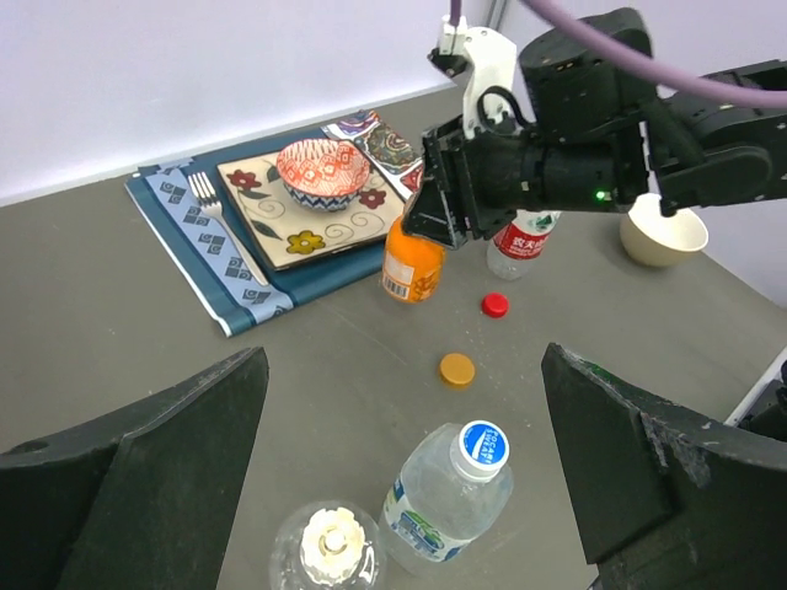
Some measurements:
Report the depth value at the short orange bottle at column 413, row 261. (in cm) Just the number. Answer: 47.4
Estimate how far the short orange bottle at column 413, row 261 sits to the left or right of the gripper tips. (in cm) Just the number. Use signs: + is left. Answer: -1.0
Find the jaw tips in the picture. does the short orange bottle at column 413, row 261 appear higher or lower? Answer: higher
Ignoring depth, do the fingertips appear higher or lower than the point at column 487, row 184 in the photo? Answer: lower
